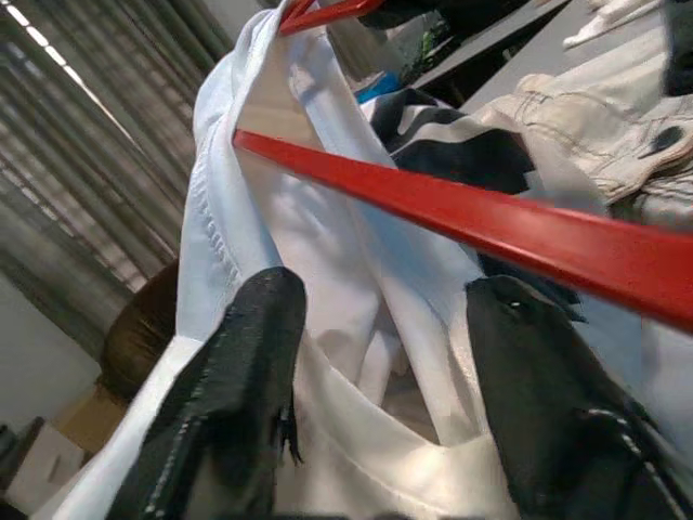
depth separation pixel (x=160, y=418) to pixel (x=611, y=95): 0.241 m
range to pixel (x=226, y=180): 0.141 m
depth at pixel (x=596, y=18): 0.602 m
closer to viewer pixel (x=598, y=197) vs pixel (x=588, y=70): Pixel (x=598, y=197)
